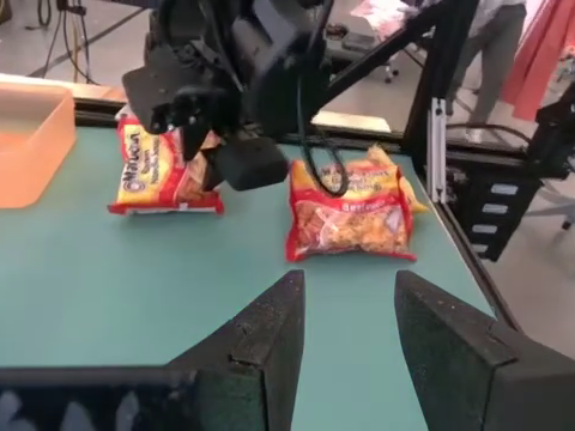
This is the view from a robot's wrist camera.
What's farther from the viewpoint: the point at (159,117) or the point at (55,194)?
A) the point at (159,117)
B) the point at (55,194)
B
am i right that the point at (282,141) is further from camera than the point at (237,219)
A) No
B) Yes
B
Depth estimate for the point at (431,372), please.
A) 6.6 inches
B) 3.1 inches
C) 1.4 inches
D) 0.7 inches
B
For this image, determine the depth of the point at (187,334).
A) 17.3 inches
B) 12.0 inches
B
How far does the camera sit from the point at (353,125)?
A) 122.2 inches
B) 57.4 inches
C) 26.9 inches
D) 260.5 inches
C
